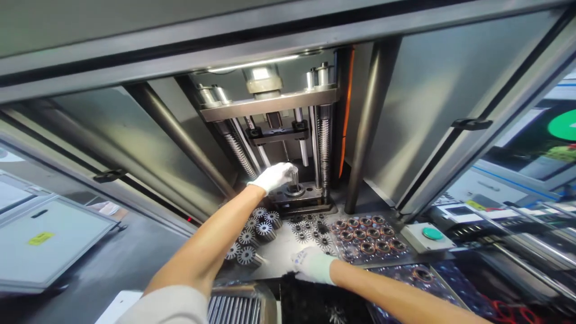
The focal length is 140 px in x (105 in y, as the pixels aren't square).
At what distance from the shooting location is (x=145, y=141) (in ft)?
1.249

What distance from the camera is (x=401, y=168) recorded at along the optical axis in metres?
0.482

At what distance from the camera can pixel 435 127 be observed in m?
0.333

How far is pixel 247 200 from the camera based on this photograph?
0.291 meters

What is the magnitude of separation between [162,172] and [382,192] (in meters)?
0.839

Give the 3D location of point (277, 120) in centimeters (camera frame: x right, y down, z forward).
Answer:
(-1.7, -12.9, 33.6)

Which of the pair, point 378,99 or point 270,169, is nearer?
point 378,99

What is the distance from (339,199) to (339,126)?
0.408 meters

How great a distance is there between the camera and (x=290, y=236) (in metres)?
0.504

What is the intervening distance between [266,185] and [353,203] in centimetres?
35.4

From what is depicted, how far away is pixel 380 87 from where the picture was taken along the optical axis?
0.770 feet

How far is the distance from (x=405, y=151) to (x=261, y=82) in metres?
0.491

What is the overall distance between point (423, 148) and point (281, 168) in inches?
15.57

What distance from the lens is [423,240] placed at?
0.394m

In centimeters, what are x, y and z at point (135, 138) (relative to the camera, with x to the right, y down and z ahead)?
(-38.5, -8.0, 36.4)

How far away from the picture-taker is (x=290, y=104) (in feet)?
0.881

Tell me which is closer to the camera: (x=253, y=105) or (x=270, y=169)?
(x=253, y=105)

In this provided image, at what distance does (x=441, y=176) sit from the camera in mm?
311

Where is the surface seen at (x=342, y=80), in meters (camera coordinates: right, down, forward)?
(0.145, -0.269, 0.354)

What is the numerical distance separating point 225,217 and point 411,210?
20.65 inches
